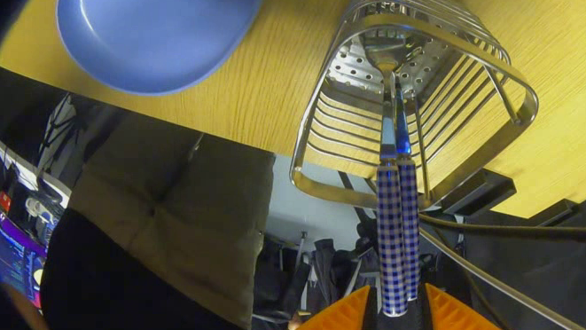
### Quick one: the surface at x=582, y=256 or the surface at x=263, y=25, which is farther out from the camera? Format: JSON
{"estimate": "surface at x=582, y=256"}

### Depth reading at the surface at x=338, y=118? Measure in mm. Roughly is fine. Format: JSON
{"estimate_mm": 232}

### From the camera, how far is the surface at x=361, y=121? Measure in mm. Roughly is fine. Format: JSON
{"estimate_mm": 231}

